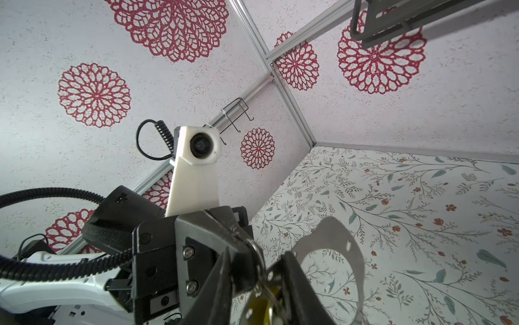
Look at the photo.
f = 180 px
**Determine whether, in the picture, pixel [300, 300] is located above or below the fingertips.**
In the picture, pixel [300, 300] is below the fingertips.

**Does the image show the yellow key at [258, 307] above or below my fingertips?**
In the image, the yellow key at [258, 307] is below the fingertips.

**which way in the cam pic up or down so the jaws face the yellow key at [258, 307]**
To point straight at the yellow key at [258, 307], the robot's hand shifts in its camera picture down.

